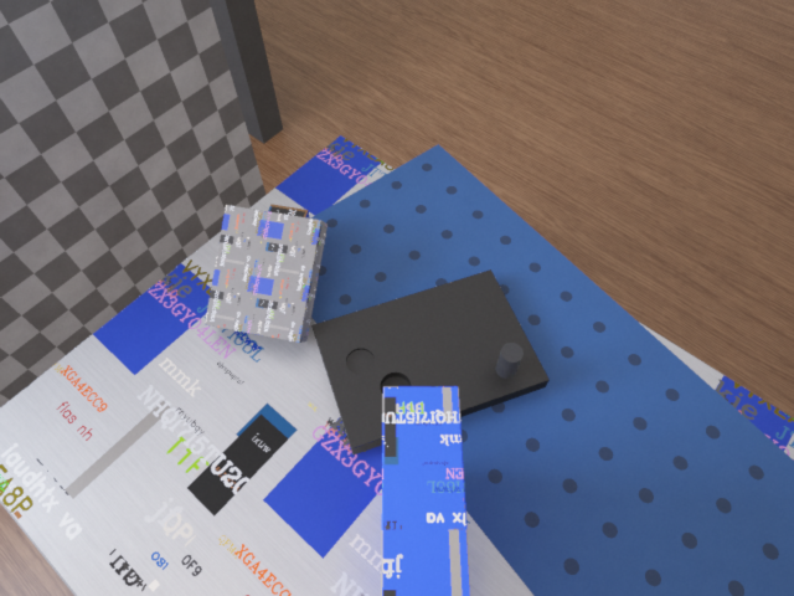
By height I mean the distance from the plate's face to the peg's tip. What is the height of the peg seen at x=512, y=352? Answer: 1.4 inches.
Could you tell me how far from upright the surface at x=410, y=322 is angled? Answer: 90°.
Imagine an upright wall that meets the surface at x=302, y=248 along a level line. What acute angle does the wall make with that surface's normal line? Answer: 30°.
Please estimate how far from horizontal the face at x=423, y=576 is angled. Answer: 0°.
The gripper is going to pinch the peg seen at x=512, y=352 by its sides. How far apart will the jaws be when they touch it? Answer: 0.8 inches.
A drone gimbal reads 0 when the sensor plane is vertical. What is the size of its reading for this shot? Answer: 59°.
